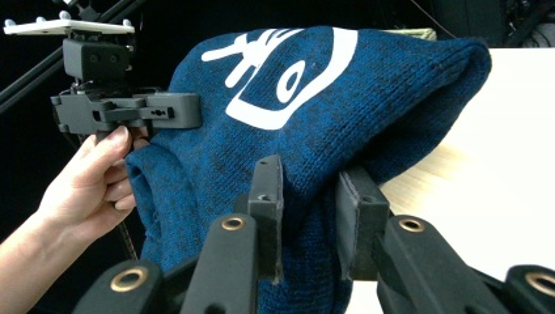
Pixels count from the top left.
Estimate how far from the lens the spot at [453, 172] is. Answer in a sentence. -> I'd say 31.8 cm.
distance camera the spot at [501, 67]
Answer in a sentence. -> It's roughly 38.2 cm from the lens.
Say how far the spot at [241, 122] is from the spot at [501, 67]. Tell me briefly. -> 41.7 cm or so.
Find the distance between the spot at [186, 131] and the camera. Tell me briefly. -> Close to 20.8 cm.
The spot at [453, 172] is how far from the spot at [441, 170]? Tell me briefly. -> Just about 1.2 cm.
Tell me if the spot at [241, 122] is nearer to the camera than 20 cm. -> yep
